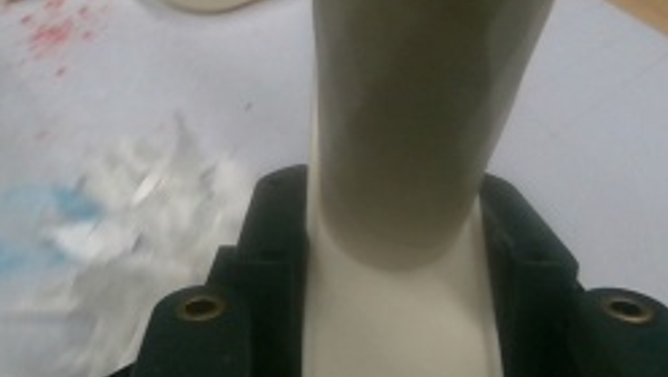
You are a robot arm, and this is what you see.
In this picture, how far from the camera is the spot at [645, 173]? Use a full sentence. The estimated depth of the spot at [645, 173] from the camera is 30.1cm.
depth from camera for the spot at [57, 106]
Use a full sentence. The camera is separated from the spot at [57, 106] by 28.1cm.
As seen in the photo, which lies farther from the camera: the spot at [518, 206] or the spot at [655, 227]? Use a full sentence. Checking the spot at [518, 206] against the spot at [655, 227], the farther from the camera turns out to be the spot at [655, 227].
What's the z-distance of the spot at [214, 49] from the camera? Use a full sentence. The spot at [214, 49] has a depth from the camera of 32.3cm.
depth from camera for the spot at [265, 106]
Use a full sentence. The depth of the spot at [265, 106] is 29.8cm.
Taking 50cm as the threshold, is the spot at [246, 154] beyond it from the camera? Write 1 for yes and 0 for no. 0
